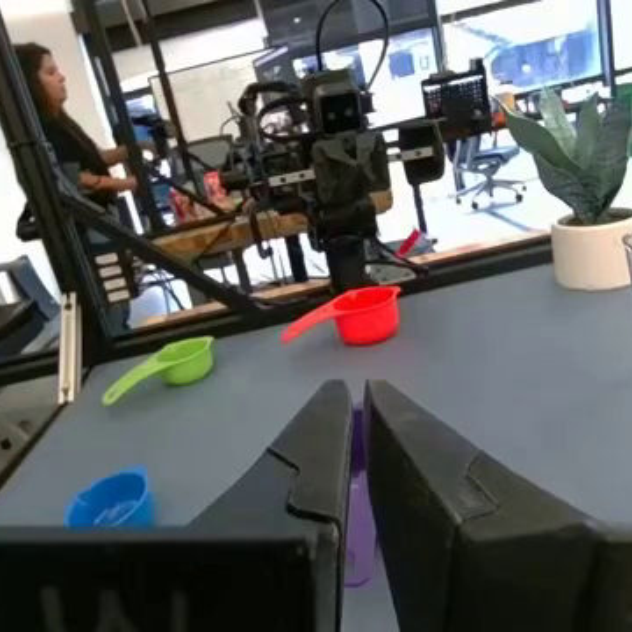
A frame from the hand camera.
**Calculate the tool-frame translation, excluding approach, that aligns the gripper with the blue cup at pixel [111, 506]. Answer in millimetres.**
Move the gripper 158 millimetres to the left and 213 millimetres down.

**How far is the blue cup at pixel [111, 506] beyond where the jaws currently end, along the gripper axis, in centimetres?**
23.6 centimetres from the fingertips.

